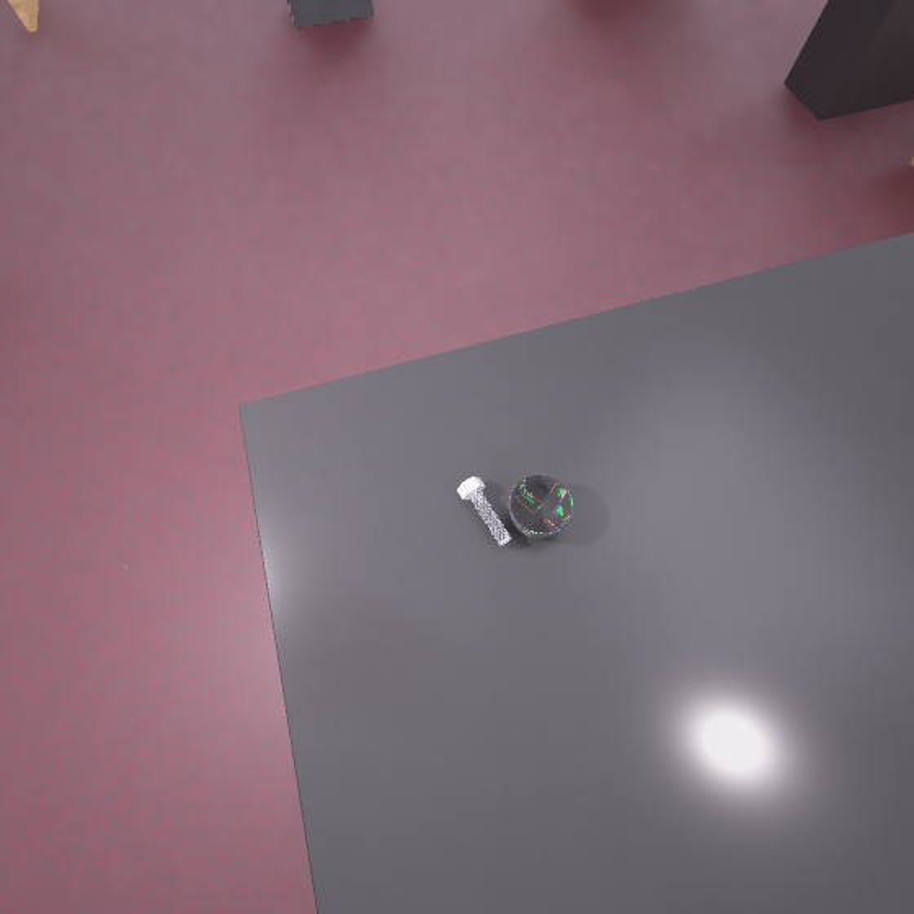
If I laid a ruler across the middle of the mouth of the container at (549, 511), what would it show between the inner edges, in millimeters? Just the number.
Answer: 64
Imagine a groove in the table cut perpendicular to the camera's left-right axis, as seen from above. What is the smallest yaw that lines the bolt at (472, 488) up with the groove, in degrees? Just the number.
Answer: 31
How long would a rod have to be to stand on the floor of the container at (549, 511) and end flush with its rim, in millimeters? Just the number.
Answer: 29
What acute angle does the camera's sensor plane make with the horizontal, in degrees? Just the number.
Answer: 25
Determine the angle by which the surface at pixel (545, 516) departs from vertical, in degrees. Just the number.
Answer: 90
